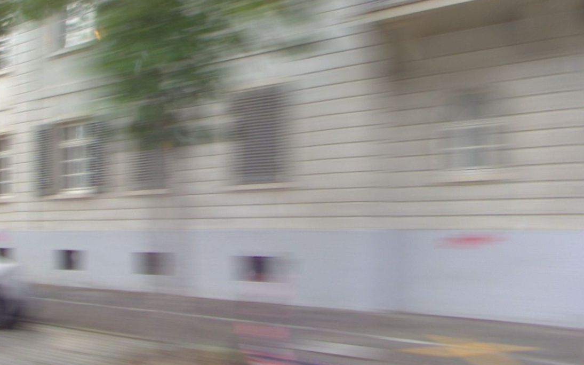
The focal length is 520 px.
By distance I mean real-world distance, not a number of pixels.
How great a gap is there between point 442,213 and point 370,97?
6.90ft

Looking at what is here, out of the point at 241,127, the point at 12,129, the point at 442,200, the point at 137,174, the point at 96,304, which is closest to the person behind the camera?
the point at 442,200

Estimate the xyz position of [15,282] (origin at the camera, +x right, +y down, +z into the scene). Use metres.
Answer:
(-3.91, 1.34, 6.97)

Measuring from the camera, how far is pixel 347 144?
8.92m

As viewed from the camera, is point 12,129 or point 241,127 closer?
point 241,127

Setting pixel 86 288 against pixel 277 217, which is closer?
pixel 277 217

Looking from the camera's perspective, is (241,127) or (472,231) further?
(241,127)

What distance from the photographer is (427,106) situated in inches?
341

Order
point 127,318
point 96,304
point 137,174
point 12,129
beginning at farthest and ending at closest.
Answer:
point 12,129, point 137,174, point 96,304, point 127,318

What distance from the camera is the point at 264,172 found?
31.5ft

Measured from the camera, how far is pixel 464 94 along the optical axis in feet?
28.5

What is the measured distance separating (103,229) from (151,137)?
22.1 ft

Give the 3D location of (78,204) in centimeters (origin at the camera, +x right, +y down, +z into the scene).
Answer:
(-497, 47, 1175)

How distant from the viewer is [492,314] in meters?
8.00

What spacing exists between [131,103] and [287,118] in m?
4.74

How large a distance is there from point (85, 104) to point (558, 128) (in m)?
9.41

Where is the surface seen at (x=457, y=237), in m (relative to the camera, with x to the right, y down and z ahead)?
(2.51, 0.82, 8.30)

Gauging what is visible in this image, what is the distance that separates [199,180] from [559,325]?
644cm

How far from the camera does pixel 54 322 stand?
7.53 m

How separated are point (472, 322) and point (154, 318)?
15.7 feet

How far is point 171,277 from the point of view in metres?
5.33

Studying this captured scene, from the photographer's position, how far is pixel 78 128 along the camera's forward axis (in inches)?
479

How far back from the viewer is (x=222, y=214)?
998cm
